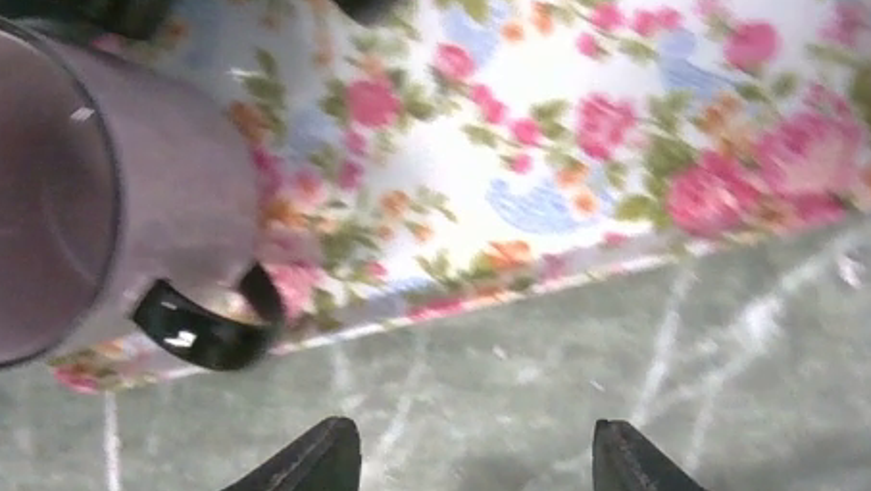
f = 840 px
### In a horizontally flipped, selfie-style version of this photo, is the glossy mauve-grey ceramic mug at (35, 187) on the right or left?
Right.

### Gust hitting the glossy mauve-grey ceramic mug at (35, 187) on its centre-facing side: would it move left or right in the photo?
Left.

